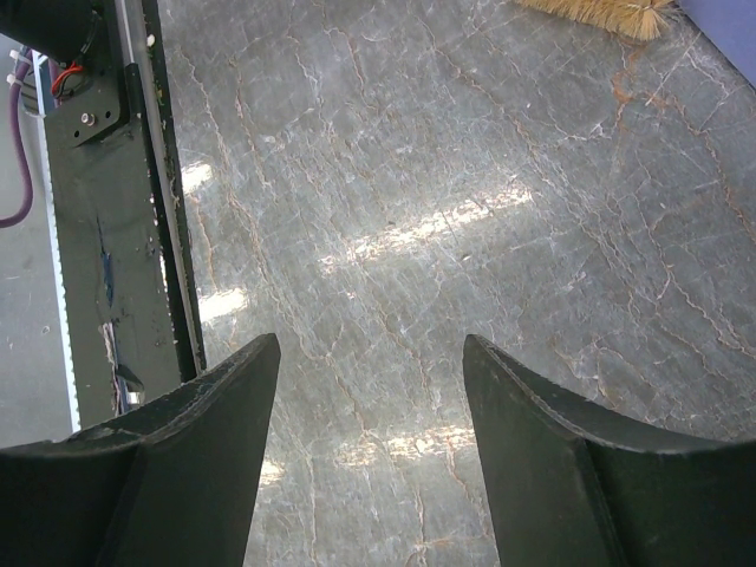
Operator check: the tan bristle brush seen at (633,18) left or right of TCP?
right
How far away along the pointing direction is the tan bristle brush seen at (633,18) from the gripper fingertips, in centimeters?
15.1cm
